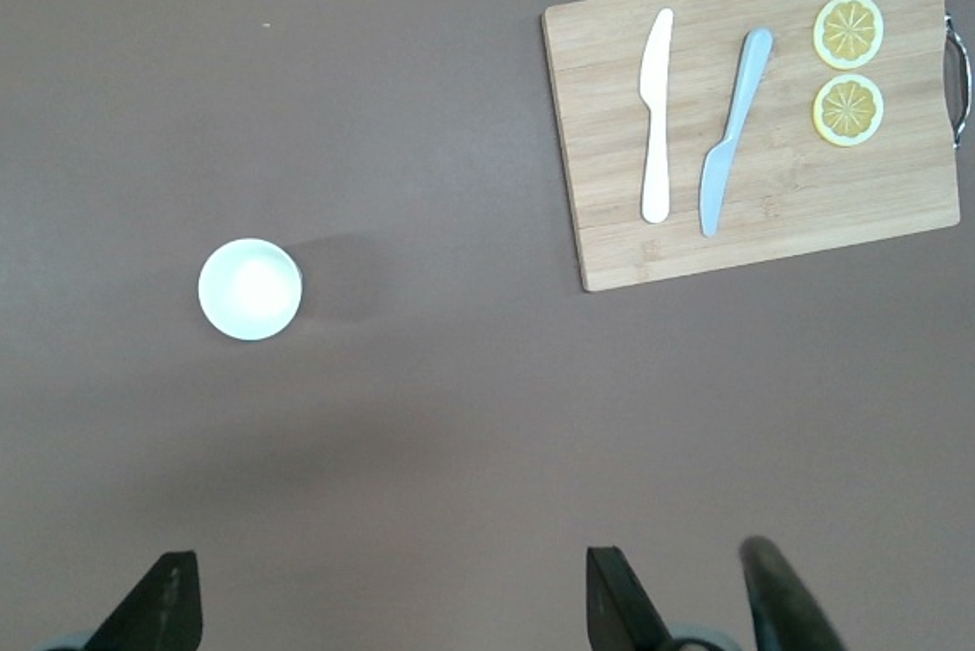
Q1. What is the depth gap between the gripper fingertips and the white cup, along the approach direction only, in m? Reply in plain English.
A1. Around 0.364 metres to go.

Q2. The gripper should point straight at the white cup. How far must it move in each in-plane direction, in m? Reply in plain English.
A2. Roughly 0.133 metres left and 0.046 metres up.

